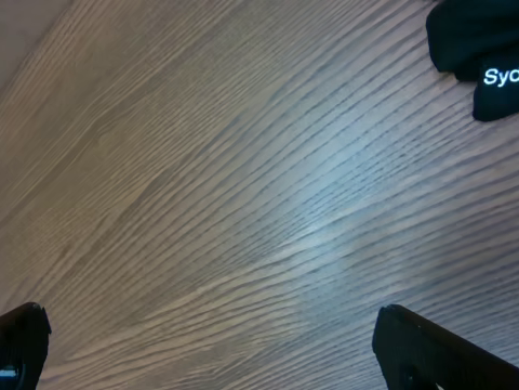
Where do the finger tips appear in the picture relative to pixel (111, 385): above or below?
In the picture, the finger tips are above pixel (111, 385).
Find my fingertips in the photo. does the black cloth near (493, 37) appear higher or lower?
The black cloth near (493, 37) is higher in the photo.
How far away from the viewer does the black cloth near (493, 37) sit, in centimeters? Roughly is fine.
It's about 21 centimetres away.
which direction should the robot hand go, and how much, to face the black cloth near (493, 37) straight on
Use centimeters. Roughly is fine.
The offset is 17 centimetres to the right and 7 centimetres up.
